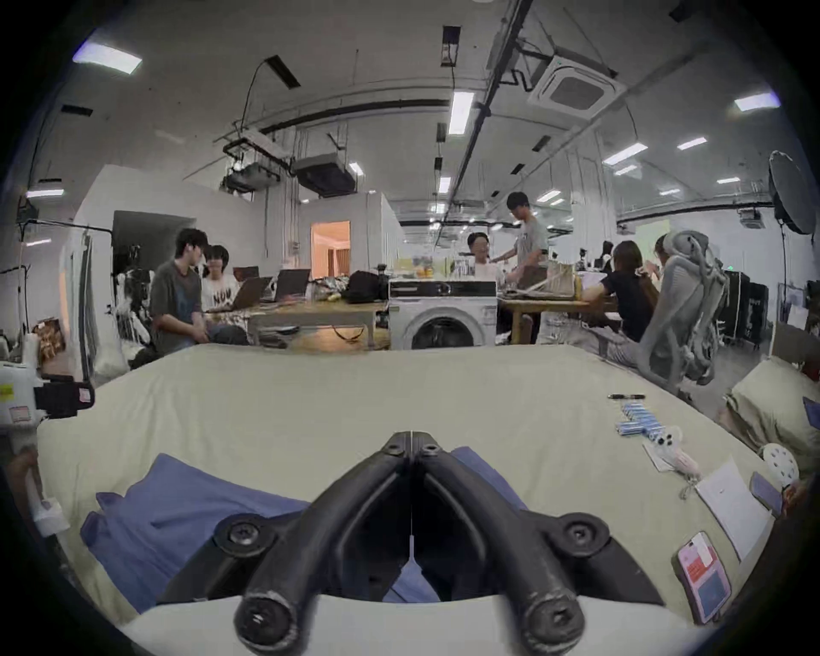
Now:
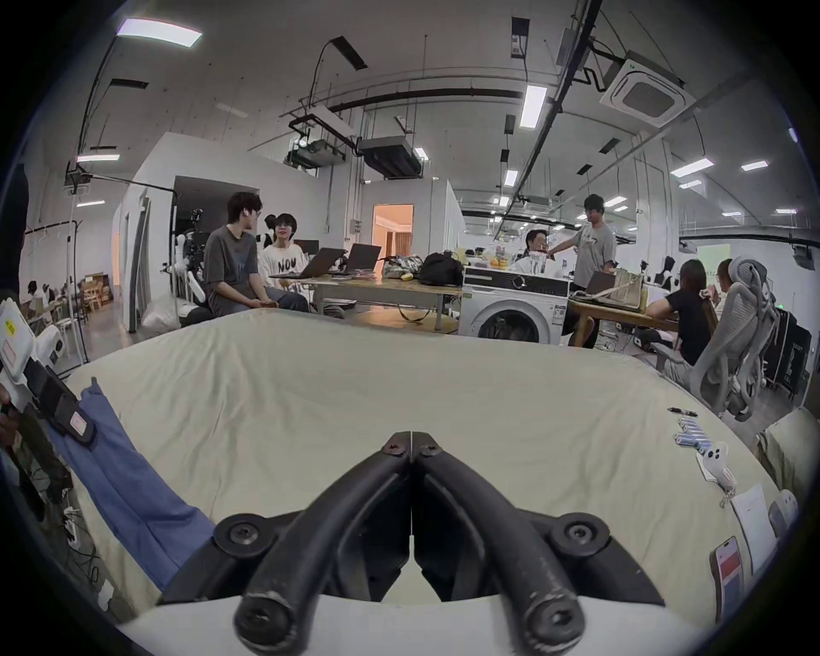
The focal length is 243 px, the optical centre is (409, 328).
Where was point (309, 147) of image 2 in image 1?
[244, 172]
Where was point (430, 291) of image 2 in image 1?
[357, 309]
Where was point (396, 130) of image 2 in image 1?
[329, 148]
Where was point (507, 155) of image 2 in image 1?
[441, 163]
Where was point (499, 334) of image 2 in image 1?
[438, 342]
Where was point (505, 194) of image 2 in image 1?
[441, 201]
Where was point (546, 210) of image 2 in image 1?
[483, 212]
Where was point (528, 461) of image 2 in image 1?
hidden
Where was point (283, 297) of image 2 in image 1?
[221, 331]
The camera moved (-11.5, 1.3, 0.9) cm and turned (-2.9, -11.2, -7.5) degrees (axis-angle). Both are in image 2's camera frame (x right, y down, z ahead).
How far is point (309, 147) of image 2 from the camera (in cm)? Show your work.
Same point in image 1: (244, 172)
Lens distortion: too large to triangulate
Depth ~ 414.7 cm
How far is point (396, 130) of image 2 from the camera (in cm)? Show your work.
Same point in image 1: (329, 148)
Lens distortion: too large to triangulate
Depth ~ 549.0 cm
